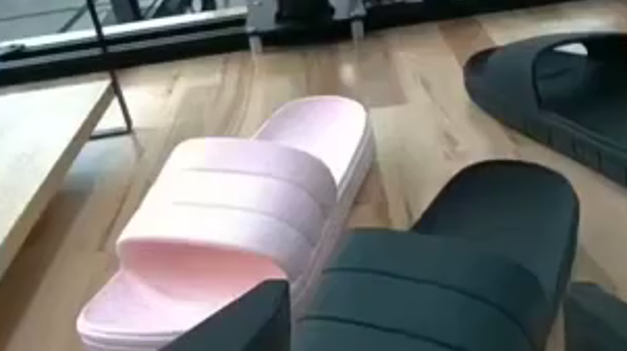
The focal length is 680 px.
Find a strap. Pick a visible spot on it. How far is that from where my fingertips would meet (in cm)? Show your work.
Where the fingertips would meet: pixel (438, 317), depth ≈ 11.0 cm
Strap: pixel (428, 258), depth ≈ 25.9 cm
Forward = object depth - fingertip depth = 25.9 - 11.0 = 14.9 cm
Right of the fingertips ≈ 1.0 cm
Down from the fingertips ≈ 0.4 cm
Straight-line distance = √(forward² + right² + down²) = √(14.9² + 1.0² + 0.4²) = 14.9 cm
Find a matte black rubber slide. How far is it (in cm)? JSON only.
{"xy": [420, 335], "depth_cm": 23.7}
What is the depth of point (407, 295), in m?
0.249
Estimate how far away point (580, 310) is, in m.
0.094
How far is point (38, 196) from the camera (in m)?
0.400
